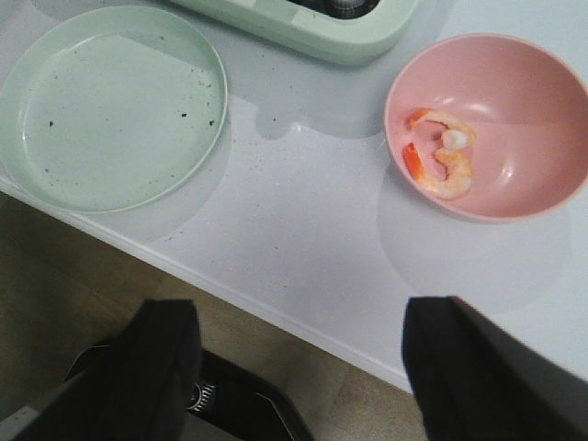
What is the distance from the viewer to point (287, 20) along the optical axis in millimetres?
328

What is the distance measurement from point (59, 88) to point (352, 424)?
2.899 feet

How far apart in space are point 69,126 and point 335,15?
0.234 m

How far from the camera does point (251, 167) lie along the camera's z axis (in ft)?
1.177

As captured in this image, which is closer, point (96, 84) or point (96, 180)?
point (96, 180)

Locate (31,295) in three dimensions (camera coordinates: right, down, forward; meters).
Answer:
(-0.638, 0.210, 1.121)

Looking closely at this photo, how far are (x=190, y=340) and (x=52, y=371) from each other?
1150mm

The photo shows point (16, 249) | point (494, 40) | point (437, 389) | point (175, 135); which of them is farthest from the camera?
point (16, 249)

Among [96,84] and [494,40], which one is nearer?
[494,40]

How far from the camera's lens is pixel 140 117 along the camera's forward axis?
37.8 centimetres

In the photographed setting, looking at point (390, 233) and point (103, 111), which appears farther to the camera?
point (103, 111)

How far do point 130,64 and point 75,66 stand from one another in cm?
4.8

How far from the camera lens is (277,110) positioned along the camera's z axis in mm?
373

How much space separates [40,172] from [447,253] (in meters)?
0.323

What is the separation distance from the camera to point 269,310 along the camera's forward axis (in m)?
0.324

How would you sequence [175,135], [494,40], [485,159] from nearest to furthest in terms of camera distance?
[494,40], [485,159], [175,135]

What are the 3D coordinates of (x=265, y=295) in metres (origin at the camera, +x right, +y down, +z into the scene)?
(-0.018, 0.062, 0.328)

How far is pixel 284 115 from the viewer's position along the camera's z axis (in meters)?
0.371

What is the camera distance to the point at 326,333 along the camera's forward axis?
0.317 metres

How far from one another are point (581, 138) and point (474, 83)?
82 mm

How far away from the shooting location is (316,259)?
33.3 cm

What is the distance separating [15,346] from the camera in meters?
1.084

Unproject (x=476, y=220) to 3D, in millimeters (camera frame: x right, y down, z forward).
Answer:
(114, 6, 280)
